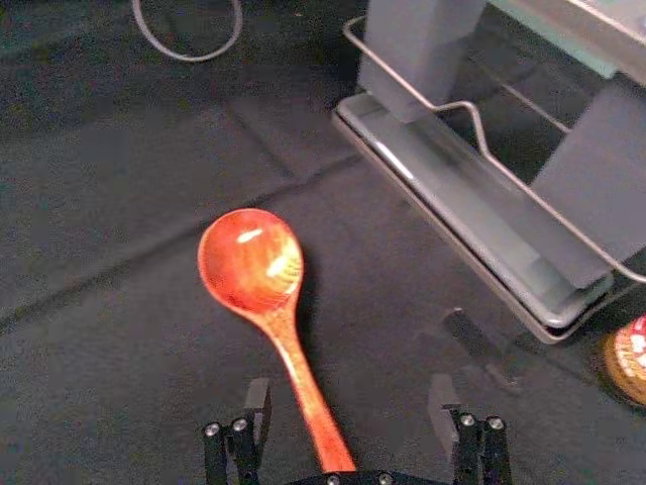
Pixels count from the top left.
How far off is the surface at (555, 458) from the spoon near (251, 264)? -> 20.3 centimetres
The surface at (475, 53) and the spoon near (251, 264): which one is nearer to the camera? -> the spoon near (251, 264)
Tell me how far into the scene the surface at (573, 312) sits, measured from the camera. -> 23.9 centimetres
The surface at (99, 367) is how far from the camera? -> 21.8 centimetres
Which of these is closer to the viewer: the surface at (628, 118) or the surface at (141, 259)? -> the surface at (628, 118)
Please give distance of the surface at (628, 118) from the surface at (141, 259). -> 26.7 centimetres
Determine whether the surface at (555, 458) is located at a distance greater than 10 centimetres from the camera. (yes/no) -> yes
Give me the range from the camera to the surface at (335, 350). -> 23.5 centimetres
